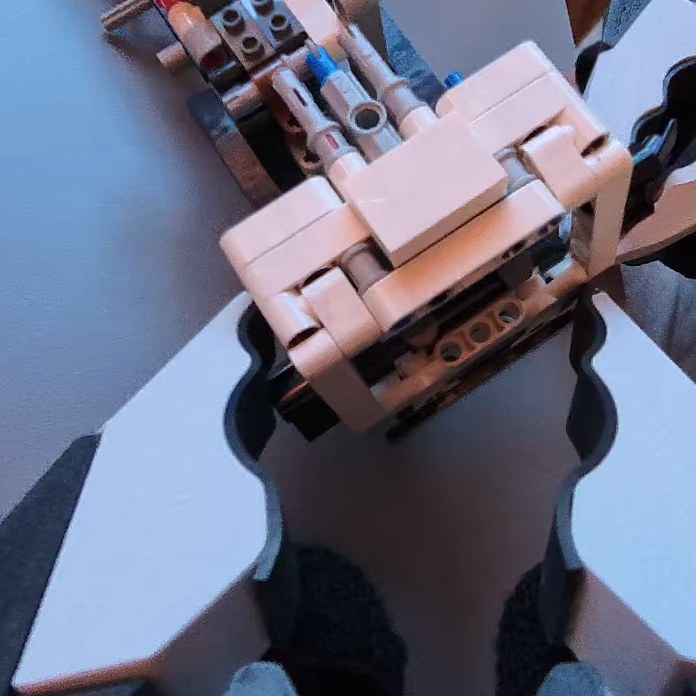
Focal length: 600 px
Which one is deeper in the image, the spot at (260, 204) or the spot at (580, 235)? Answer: The spot at (260, 204), I'd say.
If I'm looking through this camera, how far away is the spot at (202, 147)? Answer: That's 7.8 inches.
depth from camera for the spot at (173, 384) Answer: I'd say 4.2 inches.
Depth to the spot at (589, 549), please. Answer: Approximately 2.7 inches.
